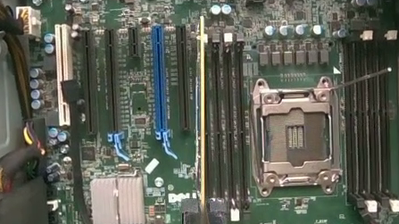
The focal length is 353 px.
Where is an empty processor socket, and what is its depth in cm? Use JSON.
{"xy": [296, 135], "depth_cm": 30.5}
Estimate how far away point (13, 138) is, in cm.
29.2
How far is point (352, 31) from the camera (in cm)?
30.3
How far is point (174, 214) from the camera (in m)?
0.311
